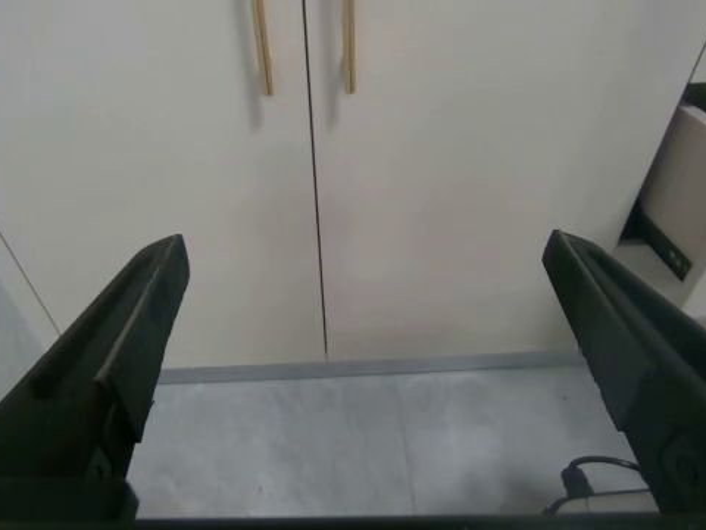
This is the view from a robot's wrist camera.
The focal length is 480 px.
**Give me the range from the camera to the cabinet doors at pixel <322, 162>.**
55 cm

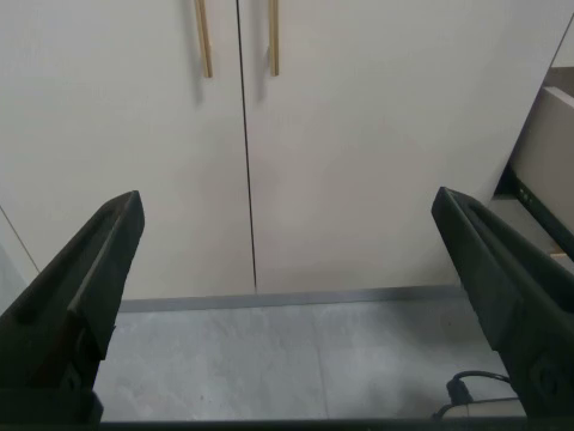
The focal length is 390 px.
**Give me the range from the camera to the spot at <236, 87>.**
51 cm

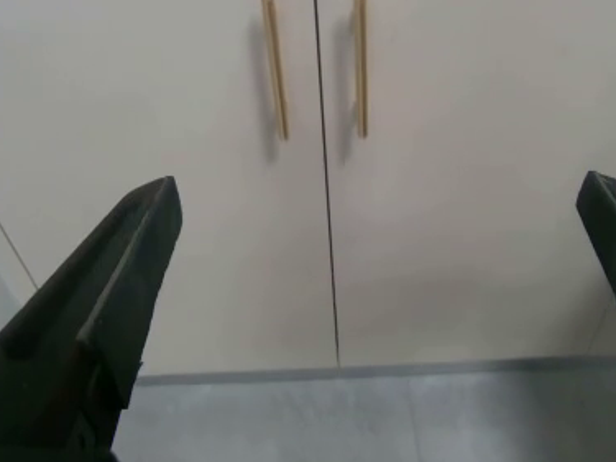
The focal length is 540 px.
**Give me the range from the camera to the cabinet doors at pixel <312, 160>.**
60 cm

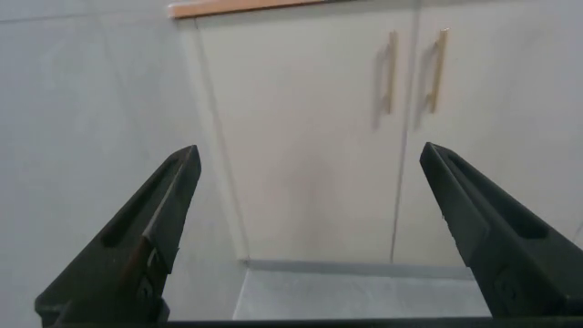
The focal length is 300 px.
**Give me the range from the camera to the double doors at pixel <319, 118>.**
62 cm

